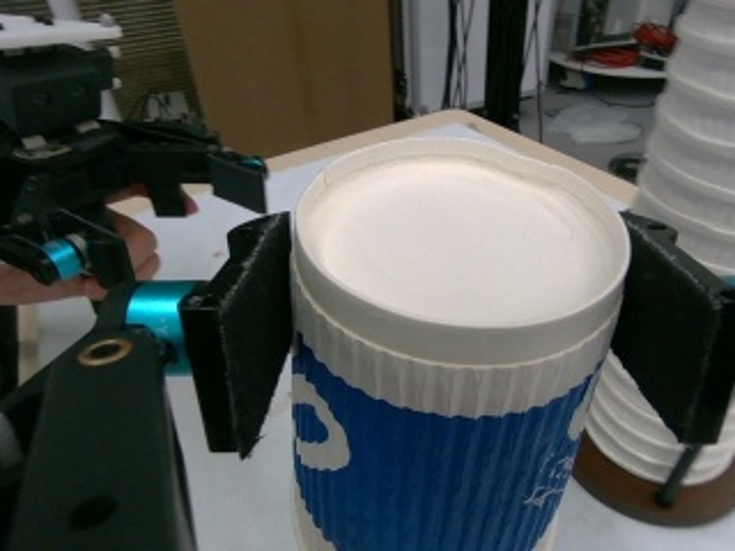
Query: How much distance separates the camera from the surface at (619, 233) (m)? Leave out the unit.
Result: 0.084
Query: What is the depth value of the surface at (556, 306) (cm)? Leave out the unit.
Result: 7.4
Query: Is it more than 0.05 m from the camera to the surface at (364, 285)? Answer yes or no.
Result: Yes
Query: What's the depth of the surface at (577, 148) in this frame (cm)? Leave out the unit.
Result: 208.2
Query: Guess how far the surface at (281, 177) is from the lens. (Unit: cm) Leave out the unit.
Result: 58.1
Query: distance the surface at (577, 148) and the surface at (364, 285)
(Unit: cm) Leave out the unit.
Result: 226.9
